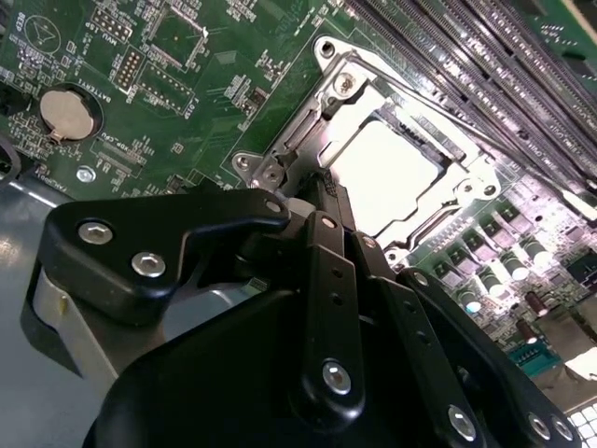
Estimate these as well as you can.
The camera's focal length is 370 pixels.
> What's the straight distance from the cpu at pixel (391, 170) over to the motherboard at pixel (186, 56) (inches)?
I'd say 3.6 inches.
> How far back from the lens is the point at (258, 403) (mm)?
Approximately 63 millimeters.
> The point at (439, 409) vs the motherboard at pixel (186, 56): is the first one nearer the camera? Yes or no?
Yes.
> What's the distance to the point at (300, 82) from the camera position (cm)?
14.1 centimeters, roughly.
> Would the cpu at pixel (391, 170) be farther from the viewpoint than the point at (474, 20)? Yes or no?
Yes.
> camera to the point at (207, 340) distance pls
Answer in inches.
Maybe 2.7 inches.
